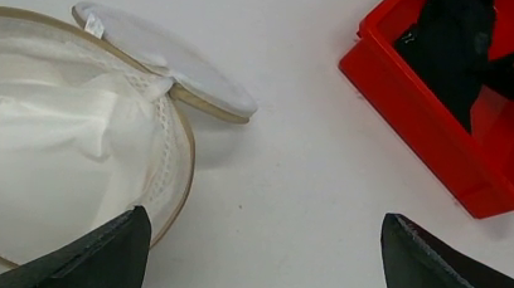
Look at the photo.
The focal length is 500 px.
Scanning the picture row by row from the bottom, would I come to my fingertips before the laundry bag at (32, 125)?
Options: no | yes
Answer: yes
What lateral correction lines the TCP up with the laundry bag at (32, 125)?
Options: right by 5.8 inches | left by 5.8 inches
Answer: left by 5.8 inches
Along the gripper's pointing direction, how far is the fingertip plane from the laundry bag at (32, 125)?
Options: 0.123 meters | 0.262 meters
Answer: 0.123 meters
